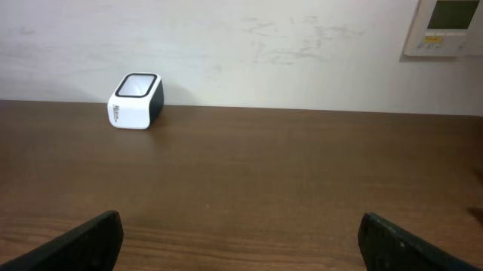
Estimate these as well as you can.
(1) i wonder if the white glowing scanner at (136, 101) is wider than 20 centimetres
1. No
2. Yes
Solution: 1.
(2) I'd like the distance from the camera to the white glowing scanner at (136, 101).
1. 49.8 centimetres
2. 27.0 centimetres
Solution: 1.
